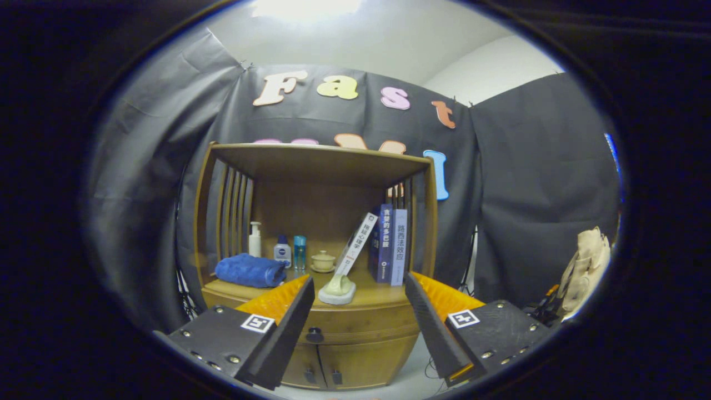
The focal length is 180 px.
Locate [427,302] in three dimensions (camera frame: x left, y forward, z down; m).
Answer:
(-0.042, 0.093, 0.068)

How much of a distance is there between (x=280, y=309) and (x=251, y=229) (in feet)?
1.942

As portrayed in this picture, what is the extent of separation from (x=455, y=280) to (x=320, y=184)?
3.444 feet

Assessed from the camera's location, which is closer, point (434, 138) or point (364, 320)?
point (364, 320)

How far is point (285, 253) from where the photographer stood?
57.6cm

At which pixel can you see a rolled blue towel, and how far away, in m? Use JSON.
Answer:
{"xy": [250, 270], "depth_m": 0.365}

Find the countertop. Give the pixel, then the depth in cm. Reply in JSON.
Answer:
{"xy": [383, 297], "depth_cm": 39.2}

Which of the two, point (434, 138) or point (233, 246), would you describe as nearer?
point (233, 246)

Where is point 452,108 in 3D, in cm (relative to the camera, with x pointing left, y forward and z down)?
(-75.3, 112.3, -92.4)

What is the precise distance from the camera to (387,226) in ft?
1.690

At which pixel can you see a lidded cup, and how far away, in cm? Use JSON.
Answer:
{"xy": [323, 260], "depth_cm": 56.5}

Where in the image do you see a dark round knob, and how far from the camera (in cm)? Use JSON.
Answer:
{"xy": [315, 334], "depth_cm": 28.7}

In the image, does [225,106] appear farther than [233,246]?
Yes

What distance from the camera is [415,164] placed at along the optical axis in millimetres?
446

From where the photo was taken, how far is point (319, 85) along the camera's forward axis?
808 millimetres

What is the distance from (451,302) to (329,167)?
47.5 cm

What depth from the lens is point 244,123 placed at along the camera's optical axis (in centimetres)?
67.4

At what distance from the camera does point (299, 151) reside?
385 mm

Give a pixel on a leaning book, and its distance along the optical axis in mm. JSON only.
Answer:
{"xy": [355, 244], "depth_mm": 531}

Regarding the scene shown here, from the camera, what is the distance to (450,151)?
0.996 meters

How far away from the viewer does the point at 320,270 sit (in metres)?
0.565

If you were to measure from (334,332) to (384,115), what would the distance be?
42.99 inches

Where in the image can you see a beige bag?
(586, 269)
